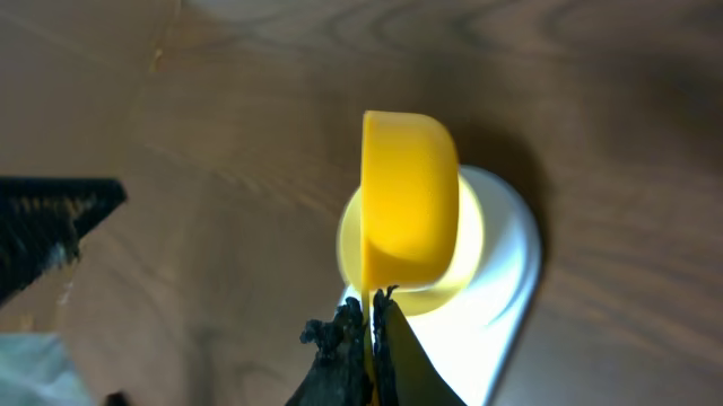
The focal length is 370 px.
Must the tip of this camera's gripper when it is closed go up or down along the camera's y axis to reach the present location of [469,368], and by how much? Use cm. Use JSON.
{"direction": "down", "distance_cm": 9.5}

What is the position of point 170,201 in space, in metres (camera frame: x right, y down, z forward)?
(-0.331, 0.001, 0.643)

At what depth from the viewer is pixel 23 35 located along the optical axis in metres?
0.663

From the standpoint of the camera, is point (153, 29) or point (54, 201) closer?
point (54, 201)

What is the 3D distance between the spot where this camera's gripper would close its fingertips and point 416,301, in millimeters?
180

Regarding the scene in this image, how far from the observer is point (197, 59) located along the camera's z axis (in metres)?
0.715

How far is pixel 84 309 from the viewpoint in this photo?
73.8 centimetres

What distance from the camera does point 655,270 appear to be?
0.250 metres

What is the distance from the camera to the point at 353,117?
442 mm

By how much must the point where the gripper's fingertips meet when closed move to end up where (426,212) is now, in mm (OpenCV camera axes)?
(19, -32, 9)

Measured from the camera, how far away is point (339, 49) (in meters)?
0.487

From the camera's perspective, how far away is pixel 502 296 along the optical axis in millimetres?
268

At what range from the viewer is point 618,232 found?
26.7 cm

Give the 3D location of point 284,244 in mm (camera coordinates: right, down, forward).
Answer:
(-92, 54, 458)

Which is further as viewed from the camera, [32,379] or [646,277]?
[32,379]

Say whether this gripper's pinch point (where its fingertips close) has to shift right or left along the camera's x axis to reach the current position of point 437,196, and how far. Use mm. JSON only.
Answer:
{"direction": "right", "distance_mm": 23}

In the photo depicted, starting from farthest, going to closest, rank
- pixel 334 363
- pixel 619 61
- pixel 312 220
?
pixel 312 220 > pixel 619 61 > pixel 334 363

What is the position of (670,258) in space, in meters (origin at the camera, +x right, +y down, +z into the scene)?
(0.213, 0.039, 0.247)

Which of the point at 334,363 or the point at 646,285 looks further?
the point at 646,285

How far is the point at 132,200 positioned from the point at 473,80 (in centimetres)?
68.4

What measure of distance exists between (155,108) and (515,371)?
0.805 metres

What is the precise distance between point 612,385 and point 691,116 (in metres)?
0.197

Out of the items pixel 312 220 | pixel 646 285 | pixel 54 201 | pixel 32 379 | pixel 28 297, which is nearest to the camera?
pixel 54 201

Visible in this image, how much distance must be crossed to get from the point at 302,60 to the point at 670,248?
1.534 ft

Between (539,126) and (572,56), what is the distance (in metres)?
0.067

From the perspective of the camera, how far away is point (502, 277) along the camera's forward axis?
0.269 m

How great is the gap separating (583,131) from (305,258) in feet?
1.005
